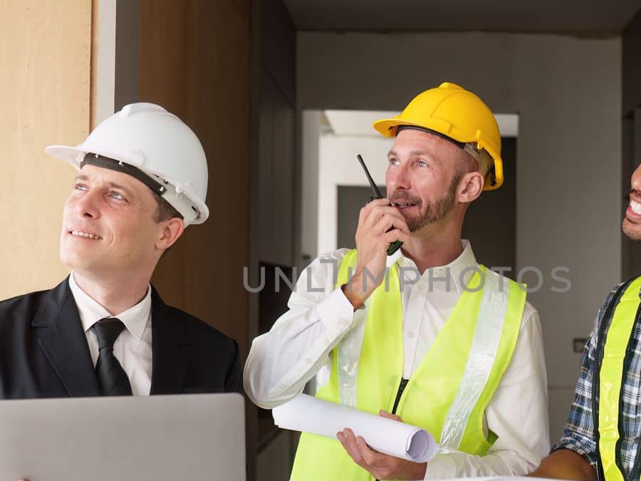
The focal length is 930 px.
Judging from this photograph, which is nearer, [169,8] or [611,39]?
[169,8]

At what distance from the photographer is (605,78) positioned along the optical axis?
229 inches

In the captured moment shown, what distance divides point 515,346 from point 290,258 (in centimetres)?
356

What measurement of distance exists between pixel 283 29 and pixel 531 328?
3.55m

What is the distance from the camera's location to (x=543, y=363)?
82.1 inches

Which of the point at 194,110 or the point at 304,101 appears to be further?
the point at 304,101

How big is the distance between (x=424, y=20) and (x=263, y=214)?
188 cm

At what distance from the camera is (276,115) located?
16.6 feet

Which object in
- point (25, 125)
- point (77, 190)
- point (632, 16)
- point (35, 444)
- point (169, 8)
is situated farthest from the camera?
point (632, 16)

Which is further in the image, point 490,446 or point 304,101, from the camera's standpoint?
point 304,101

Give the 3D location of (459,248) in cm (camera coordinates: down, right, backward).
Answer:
(2, 33, -223)

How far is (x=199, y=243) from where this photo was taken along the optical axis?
3.24m

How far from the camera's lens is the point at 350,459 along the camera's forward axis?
202 cm

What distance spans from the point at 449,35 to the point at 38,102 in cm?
399

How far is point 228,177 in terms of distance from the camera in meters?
3.76

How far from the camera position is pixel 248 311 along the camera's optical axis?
4.22 meters

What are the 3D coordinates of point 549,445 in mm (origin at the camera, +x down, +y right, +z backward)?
(468, 522, -2076)

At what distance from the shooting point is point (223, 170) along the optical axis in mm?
3661

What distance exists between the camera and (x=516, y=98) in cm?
587

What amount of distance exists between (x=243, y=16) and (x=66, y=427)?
3.18 meters

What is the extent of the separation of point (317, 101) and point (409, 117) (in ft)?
12.3

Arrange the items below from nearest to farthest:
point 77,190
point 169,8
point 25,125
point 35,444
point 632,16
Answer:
1. point 35,444
2. point 77,190
3. point 25,125
4. point 169,8
5. point 632,16

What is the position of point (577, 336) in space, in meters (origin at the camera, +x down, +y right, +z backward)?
(0.60, 1.61, -5.71)
